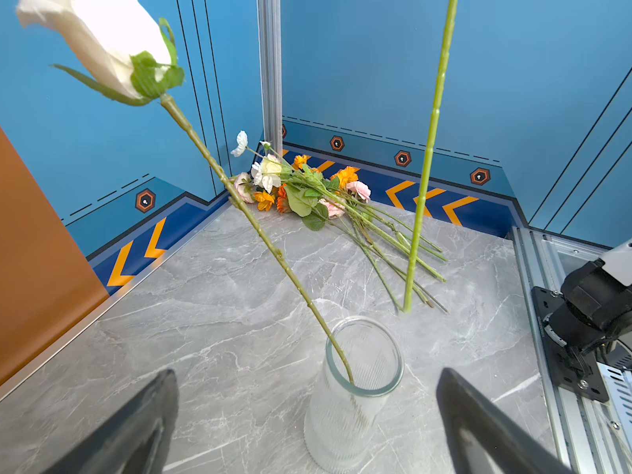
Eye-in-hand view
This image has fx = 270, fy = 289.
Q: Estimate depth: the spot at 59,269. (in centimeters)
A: Roughly 41.9 cm from the viewpoint.
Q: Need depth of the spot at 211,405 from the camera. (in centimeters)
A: It's 37.2 cm away.
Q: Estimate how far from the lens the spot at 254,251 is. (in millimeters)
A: The camera is 595 mm from the spot at 254,251.
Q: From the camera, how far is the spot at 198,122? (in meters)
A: Around 0.593 m.
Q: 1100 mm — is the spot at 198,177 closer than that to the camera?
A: Yes
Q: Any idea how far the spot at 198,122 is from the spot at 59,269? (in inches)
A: Close to 14.6 in.
